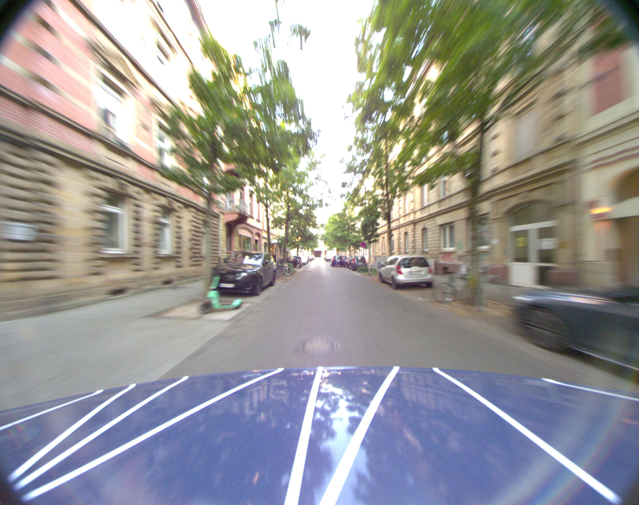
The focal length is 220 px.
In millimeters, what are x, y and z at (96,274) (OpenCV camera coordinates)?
(-6610, 579, 6624)

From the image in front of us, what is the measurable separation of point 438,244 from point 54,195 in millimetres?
17833

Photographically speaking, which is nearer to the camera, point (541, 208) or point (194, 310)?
point (194, 310)

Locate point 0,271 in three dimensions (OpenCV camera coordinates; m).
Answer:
(-6.79, 0.36, 4.76)

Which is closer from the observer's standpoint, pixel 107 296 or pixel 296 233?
pixel 107 296

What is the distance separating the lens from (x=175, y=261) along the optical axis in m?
10.4

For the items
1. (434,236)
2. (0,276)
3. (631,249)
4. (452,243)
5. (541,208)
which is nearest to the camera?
(0,276)

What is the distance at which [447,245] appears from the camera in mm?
15144

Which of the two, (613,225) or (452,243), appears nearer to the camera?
(613,225)

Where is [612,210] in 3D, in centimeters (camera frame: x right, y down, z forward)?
(838, -128, 644)

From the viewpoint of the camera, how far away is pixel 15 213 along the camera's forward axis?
4.96m

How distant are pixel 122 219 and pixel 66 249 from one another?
2.14 metres

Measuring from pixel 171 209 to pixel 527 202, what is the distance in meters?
14.7

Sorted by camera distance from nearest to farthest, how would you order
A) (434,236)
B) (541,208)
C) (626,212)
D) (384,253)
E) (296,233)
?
(626,212) < (541,208) < (434,236) < (384,253) < (296,233)

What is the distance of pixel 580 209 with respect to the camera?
275 inches

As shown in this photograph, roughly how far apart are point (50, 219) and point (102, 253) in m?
1.52

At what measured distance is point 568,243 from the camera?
7.21 metres

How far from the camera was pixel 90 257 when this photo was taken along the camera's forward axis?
6511mm

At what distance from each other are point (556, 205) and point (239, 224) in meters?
17.7

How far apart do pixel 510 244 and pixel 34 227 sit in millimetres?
15569

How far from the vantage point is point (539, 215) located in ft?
32.4

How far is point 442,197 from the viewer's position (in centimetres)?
1519

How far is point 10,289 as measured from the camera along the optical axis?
4930mm
